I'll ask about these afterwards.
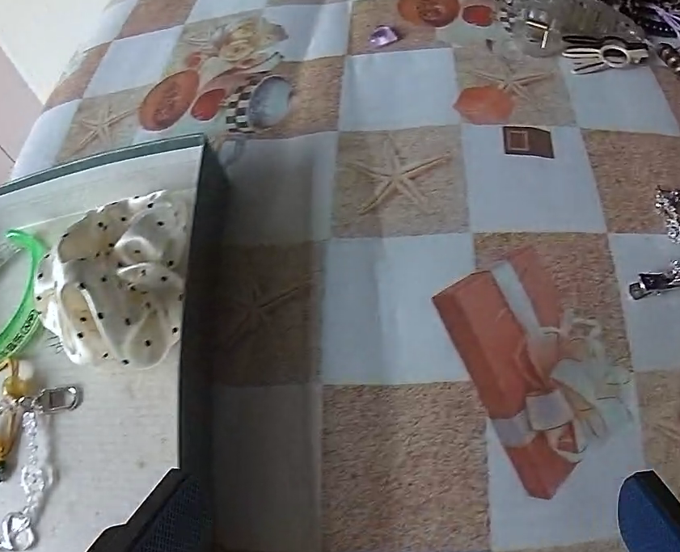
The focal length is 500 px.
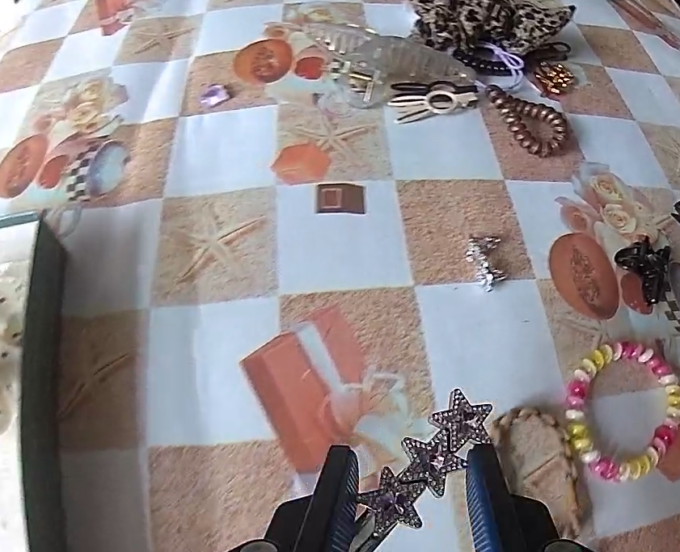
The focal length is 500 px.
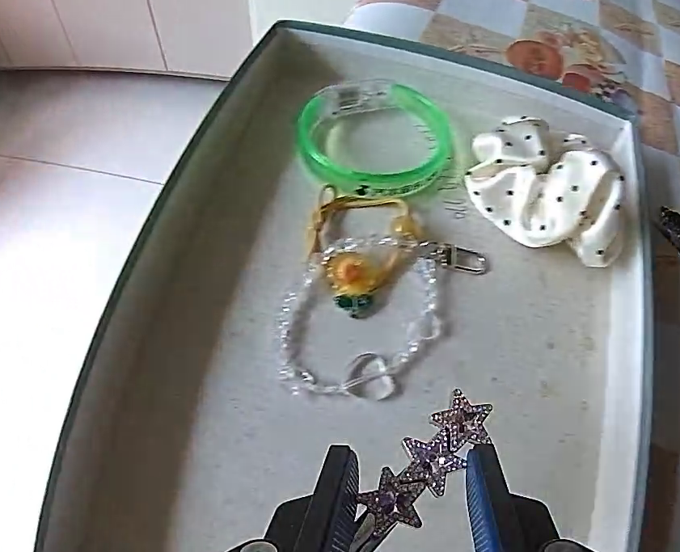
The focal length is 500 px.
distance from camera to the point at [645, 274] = 187 millimetres
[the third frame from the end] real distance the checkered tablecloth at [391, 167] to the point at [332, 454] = 135 millimetres
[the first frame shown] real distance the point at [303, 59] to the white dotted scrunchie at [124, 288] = 184 millimetres
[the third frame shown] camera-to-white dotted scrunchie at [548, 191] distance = 200 millimetres
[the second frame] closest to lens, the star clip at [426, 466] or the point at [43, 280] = the star clip at [426, 466]
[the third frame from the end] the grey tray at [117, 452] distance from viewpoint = 190 millimetres
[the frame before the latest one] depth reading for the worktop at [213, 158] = 274 millimetres
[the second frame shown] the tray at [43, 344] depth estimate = 198 millimetres
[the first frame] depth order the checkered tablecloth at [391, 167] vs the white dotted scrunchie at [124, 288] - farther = the checkered tablecloth
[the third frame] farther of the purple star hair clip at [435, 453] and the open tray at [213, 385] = the open tray
